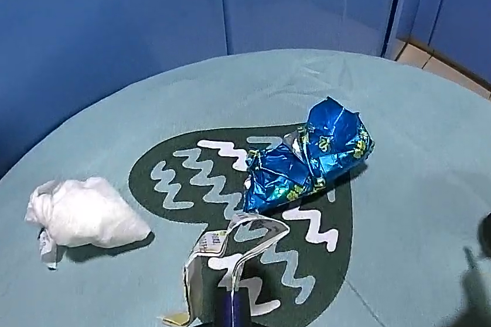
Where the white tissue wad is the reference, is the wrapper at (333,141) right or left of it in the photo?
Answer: right
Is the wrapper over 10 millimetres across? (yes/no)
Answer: yes
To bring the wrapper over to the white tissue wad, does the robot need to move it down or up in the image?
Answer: down
